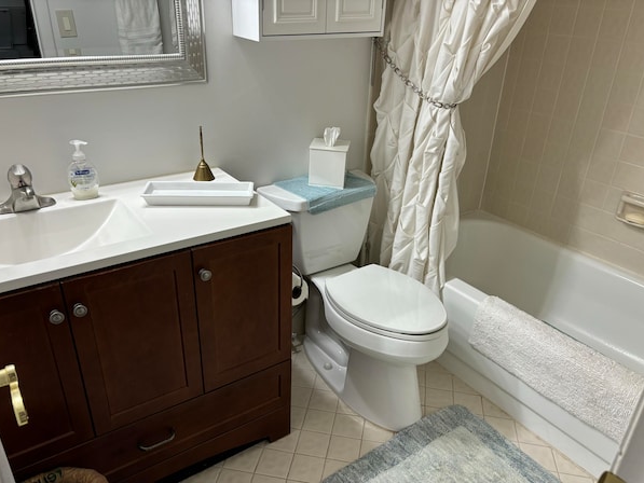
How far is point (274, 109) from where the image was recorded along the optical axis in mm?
1871

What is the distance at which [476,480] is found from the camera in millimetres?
1719

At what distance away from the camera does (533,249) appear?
2423 millimetres

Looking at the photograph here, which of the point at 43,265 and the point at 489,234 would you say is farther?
the point at 489,234

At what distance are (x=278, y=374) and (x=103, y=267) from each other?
73 cm

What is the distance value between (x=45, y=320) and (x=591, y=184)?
2.08m

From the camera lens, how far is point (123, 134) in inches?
63.3

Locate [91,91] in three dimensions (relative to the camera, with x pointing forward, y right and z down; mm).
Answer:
(1507, -671, -437)

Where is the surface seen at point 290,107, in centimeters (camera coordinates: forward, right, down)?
(191, -11, -49)

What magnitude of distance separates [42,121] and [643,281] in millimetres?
2233

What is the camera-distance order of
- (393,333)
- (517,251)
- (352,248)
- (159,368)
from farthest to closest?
(517,251), (352,248), (393,333), (159,368)

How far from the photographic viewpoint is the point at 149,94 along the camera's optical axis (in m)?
1.60

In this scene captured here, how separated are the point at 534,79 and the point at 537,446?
1532 millimetres

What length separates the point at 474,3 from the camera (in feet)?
5.31

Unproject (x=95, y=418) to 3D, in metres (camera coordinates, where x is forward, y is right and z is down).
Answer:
(1.39, -0.61, 0.48)

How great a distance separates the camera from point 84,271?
48.2 inches

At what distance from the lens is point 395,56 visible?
1951mm

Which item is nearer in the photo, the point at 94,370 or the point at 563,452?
the point at 94,370

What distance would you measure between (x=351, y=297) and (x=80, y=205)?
93 centimetres

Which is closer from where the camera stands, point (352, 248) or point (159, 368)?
point (159, 368)

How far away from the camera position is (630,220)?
82.3 inches

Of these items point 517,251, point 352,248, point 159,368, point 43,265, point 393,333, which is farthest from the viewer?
point 517,251

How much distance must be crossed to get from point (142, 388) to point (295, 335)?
963mm
